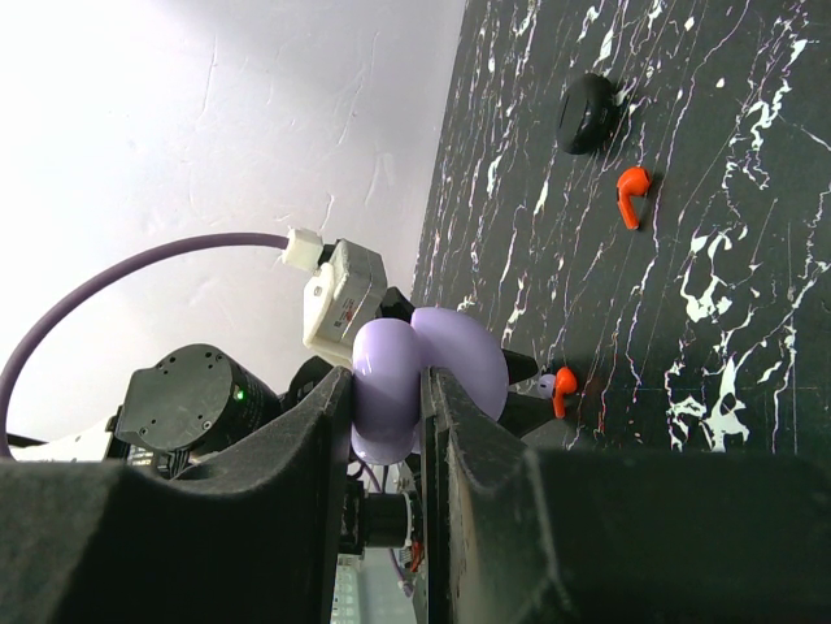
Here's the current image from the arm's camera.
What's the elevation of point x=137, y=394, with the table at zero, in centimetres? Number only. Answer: 24.8
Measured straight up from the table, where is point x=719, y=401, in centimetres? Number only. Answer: 0.0
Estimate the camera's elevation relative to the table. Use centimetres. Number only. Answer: 17.7
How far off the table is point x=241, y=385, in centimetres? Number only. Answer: 19.6
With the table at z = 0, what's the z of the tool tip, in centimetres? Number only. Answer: 14.7
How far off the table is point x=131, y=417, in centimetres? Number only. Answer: 24.8
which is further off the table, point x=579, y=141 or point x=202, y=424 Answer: point x=202, y=424
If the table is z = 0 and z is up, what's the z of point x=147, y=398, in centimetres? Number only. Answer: 24.2
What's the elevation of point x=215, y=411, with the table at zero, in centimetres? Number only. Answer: 20.5
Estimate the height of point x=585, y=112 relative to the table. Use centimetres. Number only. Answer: 1.8
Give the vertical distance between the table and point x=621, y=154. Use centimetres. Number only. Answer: 0.0
